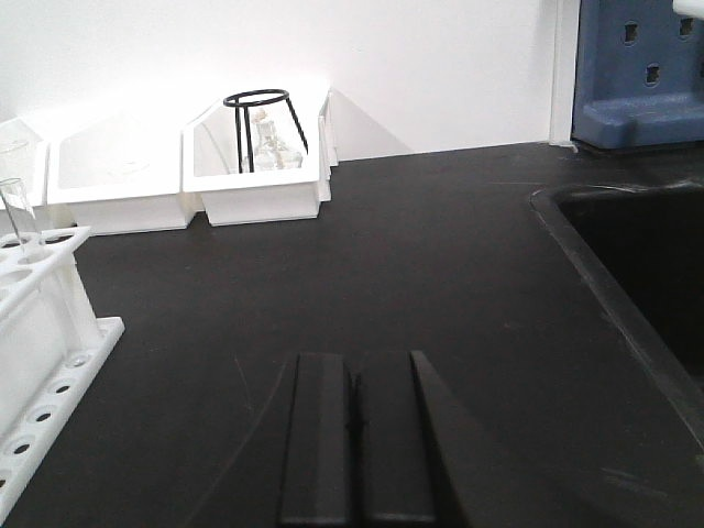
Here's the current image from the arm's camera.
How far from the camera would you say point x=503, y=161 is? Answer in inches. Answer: Somewhere near 29.3 inches.
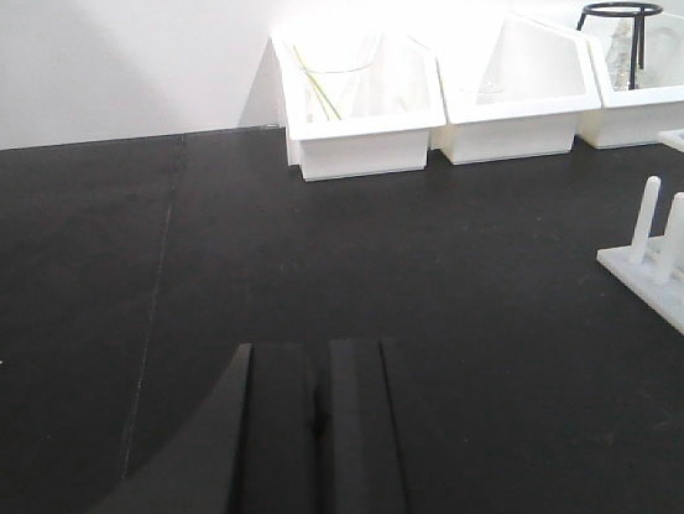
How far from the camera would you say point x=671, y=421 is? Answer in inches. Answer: Somewhere near 13.0 inches.
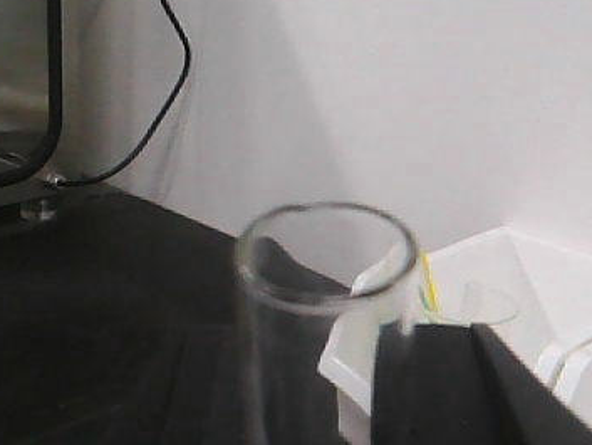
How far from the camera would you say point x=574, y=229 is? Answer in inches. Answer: Somewhere near 27.1 inches.
